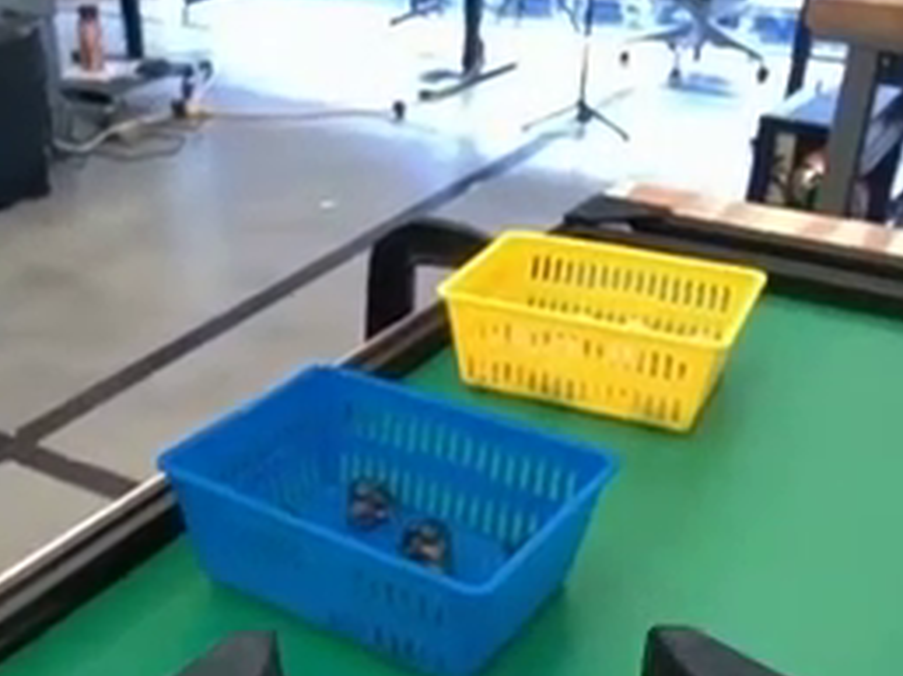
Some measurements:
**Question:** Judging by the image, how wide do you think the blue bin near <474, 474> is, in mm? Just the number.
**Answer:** 166

